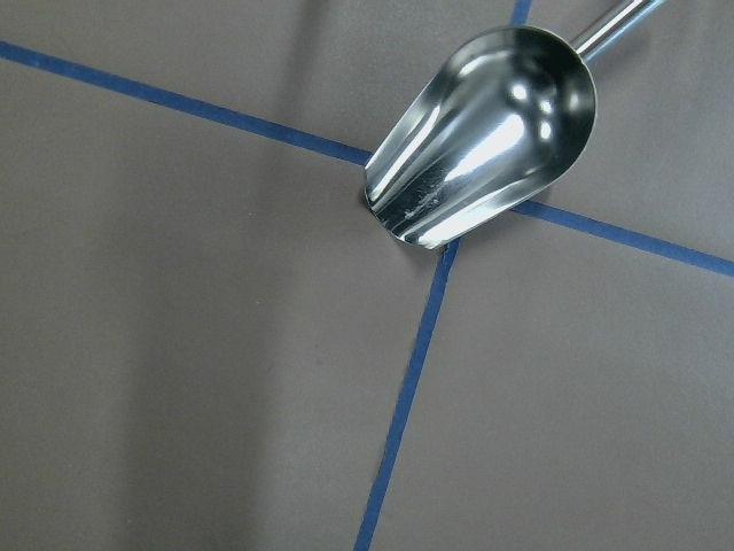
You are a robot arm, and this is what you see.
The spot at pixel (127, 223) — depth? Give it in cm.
34.1 cm.

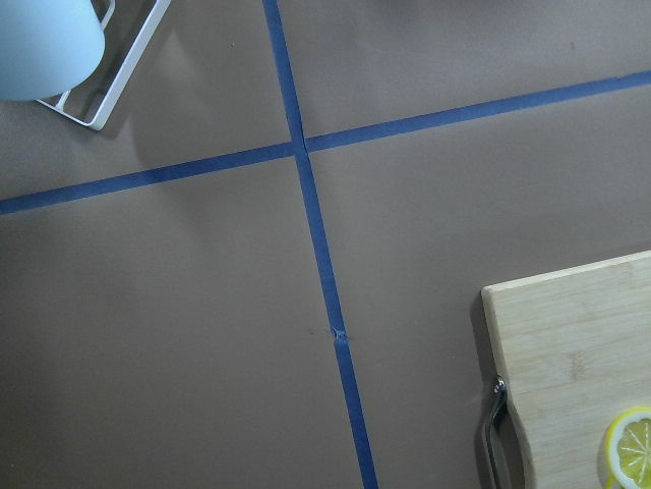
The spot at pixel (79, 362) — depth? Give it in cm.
32.4 cm.

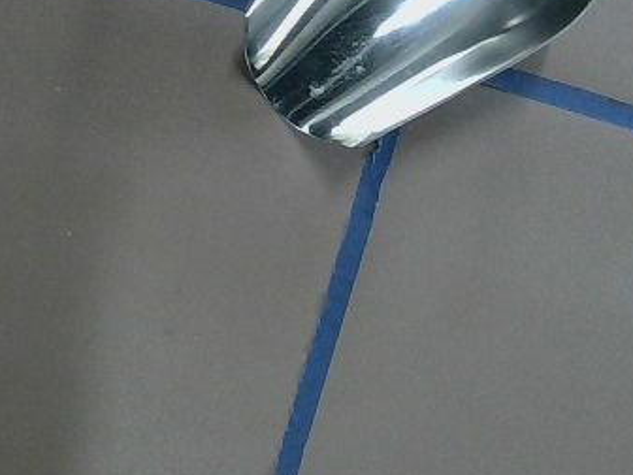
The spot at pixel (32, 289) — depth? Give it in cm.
34.5 cm.

